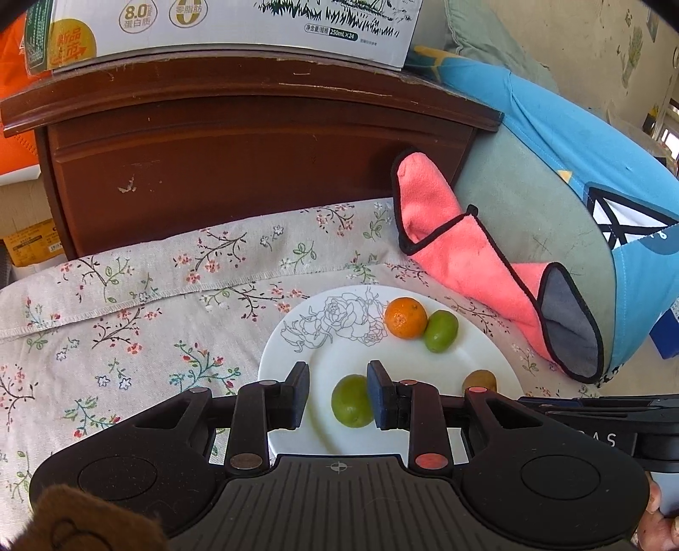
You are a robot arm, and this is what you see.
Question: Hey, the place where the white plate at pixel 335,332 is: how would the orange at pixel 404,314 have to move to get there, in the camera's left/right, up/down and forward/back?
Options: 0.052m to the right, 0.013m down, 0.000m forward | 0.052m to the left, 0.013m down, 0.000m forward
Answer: 0.052m to the left, 0.013m down, 0.000m forward

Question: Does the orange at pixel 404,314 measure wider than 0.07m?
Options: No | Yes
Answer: No

